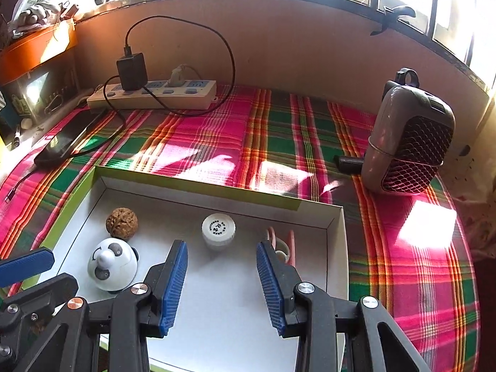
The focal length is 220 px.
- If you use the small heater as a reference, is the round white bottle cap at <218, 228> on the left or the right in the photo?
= left
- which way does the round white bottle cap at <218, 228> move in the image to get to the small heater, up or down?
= up
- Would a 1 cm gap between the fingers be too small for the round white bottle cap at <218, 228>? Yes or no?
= Yes
